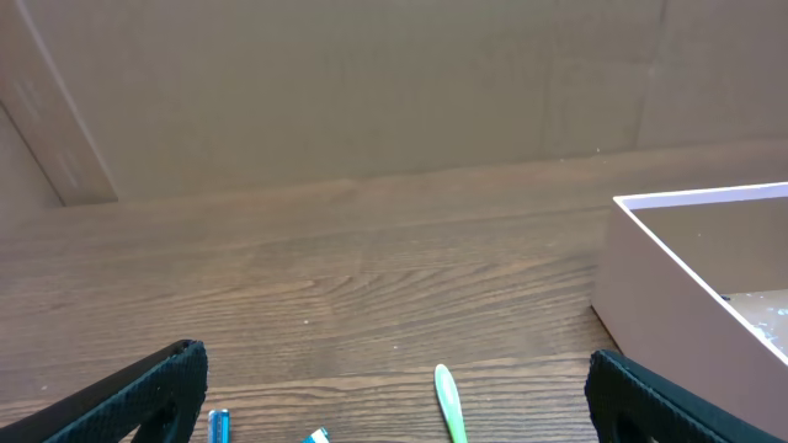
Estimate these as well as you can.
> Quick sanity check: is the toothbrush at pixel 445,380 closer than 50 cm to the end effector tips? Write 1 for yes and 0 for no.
1
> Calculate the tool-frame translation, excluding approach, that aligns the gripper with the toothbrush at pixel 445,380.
right by 3.6 cm; down by 15.2 cm
